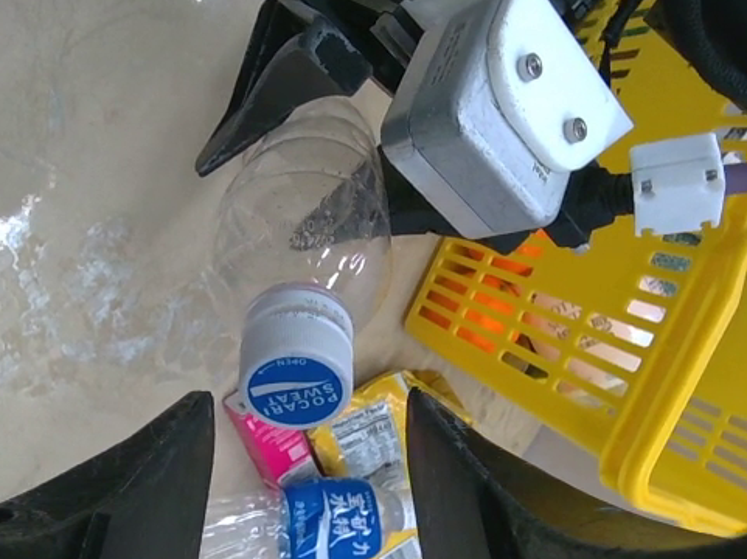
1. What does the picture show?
A robotic gripper handles a clear plastic bottle beside a yellow basket, with another bottle and some packets nearby.
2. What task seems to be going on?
Picking up a plastic bottle
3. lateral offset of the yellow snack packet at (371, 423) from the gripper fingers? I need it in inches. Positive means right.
+1.9
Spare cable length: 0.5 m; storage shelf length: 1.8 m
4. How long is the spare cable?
0.5 m
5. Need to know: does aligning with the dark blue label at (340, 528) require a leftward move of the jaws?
no
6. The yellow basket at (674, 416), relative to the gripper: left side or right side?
right
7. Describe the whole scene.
A black and silver robotic gripper is around a clear plastic bottle with a white and blue Pocari Sweat cap, above a beige surface. Another clear bottle with a blue label lies near a pink packet and a yellow packet. A yellow slotted basket with some items visible through it is on the right.
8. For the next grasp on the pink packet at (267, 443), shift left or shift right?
left
